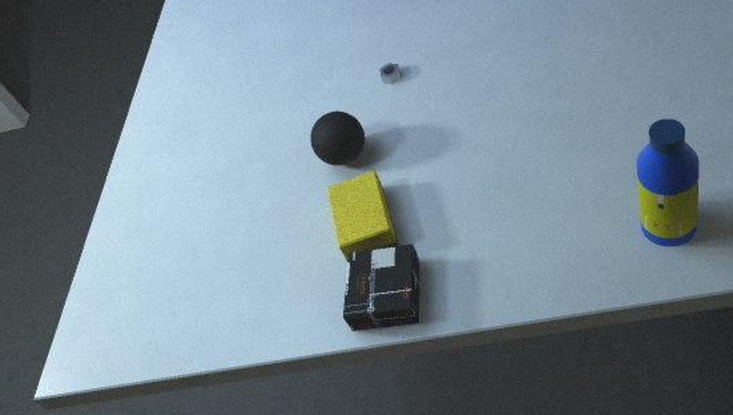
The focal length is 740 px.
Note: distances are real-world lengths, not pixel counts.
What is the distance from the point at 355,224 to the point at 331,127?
5.22 inches

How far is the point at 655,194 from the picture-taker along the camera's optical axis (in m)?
0.662

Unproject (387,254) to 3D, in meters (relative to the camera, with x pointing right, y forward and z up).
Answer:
(0.022, 0.781, -0.049)

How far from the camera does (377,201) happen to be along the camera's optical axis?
2.713 feet

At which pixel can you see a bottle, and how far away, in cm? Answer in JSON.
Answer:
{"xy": [668, 185], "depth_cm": 64.4}

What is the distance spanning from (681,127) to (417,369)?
107.7cm

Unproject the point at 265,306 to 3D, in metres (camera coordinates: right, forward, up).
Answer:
(-0.111, 0.830, -0.109)

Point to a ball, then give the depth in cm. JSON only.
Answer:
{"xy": [337, 138], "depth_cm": 87.6}

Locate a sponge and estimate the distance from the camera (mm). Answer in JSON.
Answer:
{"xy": [361, 214], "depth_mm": 822}

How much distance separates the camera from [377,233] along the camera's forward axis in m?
0.801

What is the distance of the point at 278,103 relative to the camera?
3.413 ft

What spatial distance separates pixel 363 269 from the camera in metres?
0.779

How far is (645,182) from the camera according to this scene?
66.0cm

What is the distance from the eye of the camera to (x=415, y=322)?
753 mm

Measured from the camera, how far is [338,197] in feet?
2.784

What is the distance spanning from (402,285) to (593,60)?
0.390m
